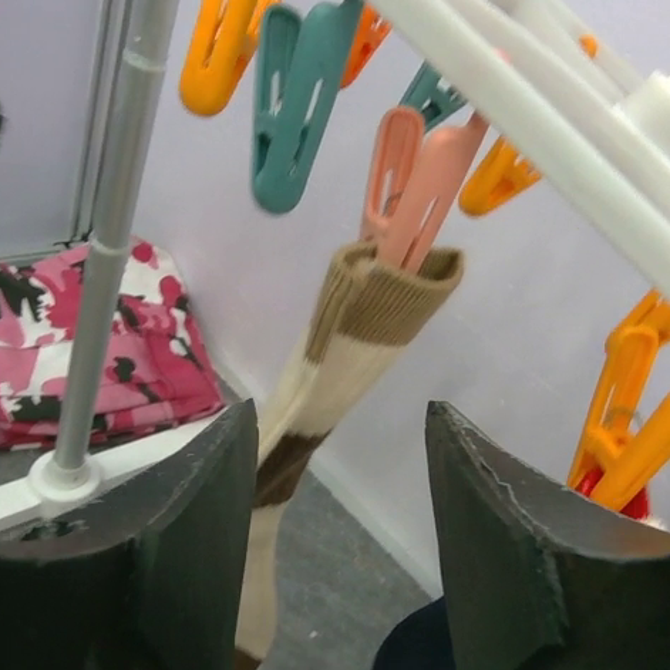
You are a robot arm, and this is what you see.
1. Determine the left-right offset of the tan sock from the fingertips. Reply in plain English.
The left/right gap between the gripper fingers and the tan sock measures 1.0 cm to the right.
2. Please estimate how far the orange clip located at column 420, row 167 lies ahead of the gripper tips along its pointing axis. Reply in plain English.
Looking down the gripper's axis, the fingertips are behind the orange clip located at column 420, row 167 by 6.0 cm.
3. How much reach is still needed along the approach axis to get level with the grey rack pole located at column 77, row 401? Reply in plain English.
In the pointing direction, the distance still to close between the jaws and the grey rack pole located at column 77, row 401 is 17.1 cm.
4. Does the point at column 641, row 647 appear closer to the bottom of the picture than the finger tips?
Yes.
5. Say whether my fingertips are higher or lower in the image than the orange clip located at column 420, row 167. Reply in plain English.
In the image, the fingertips appear lower than the orange clip located at column 420, row 167.
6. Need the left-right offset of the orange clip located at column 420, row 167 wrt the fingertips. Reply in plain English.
Lining my fingers up with the orange clip located at column 420, row 167 takes a sideways move of 2.1 cm to the right.
